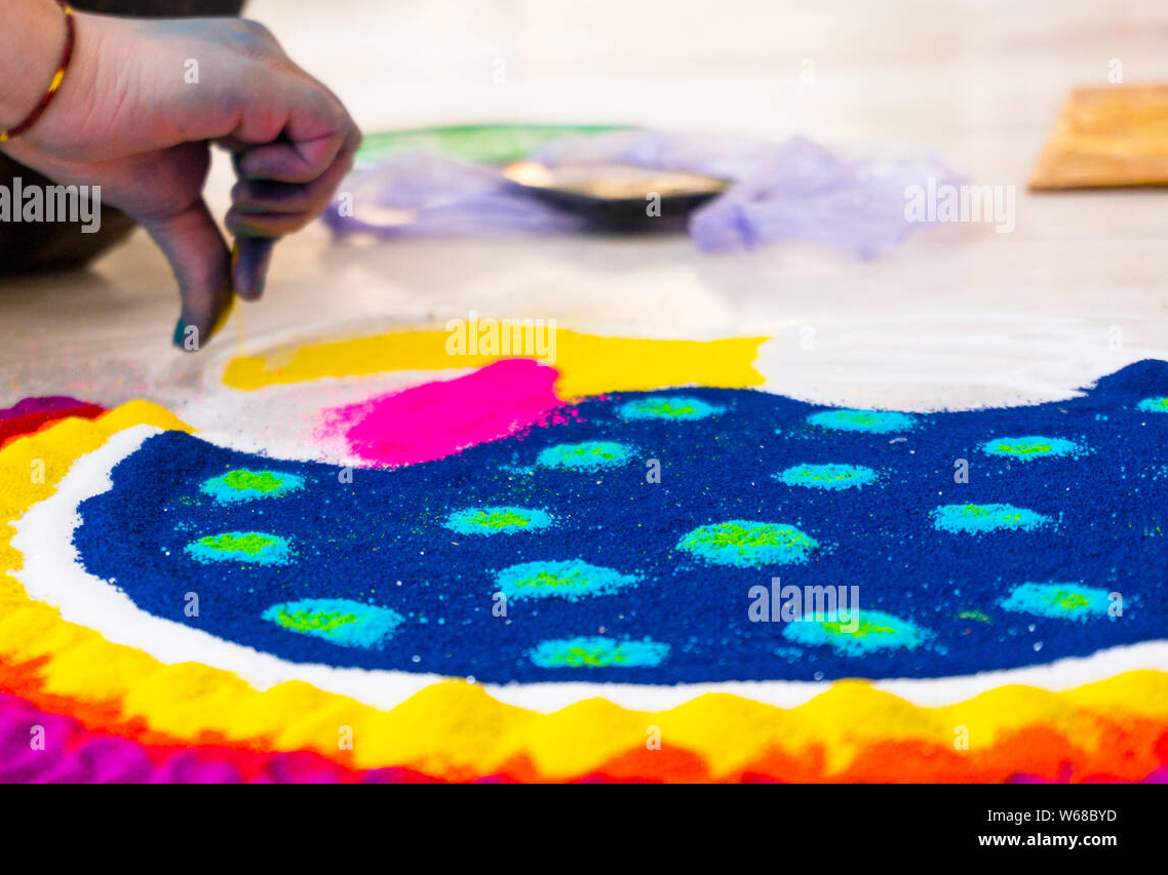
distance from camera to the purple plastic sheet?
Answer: 106.4 cm
